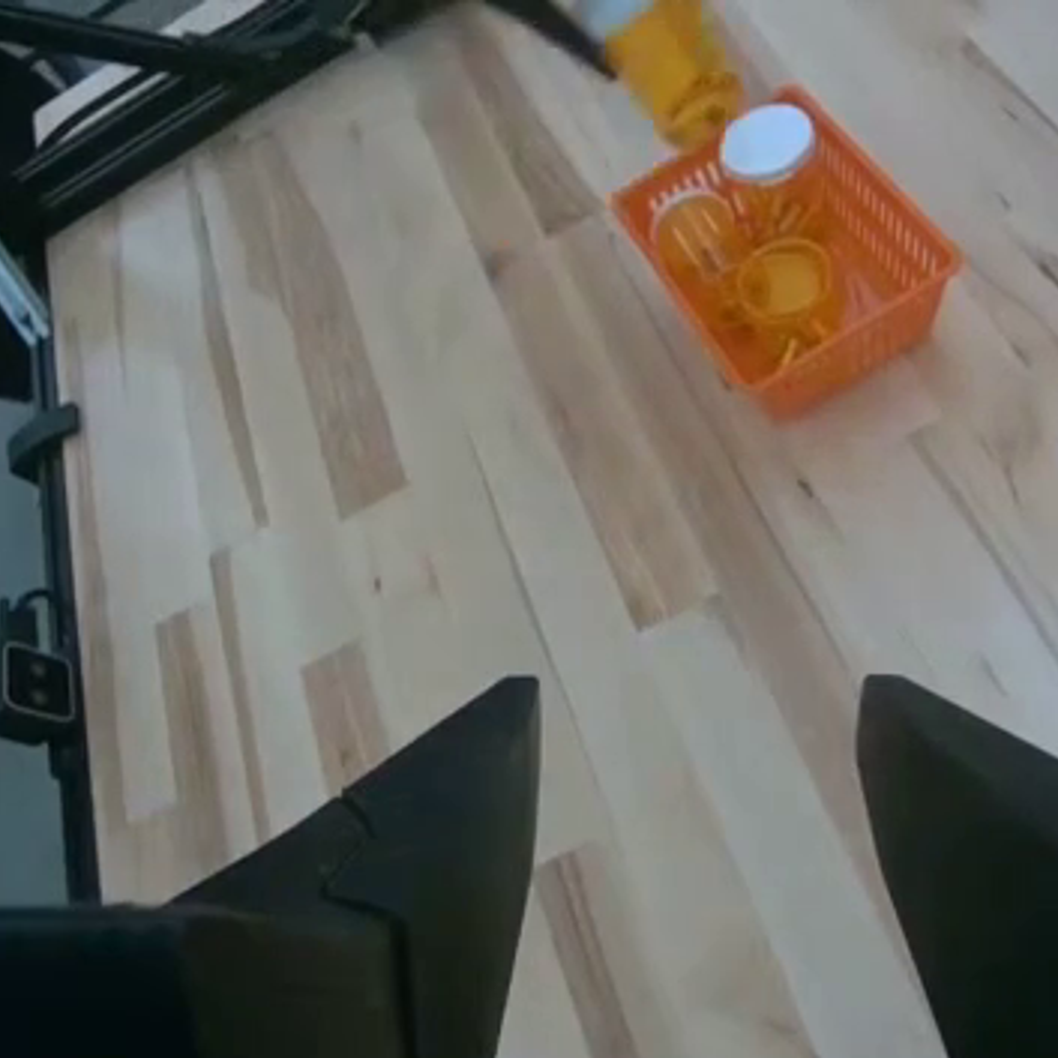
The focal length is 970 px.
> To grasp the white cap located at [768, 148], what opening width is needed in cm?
4.5 centimeters
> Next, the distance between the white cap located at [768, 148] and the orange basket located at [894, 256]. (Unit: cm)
8.0 centimeters
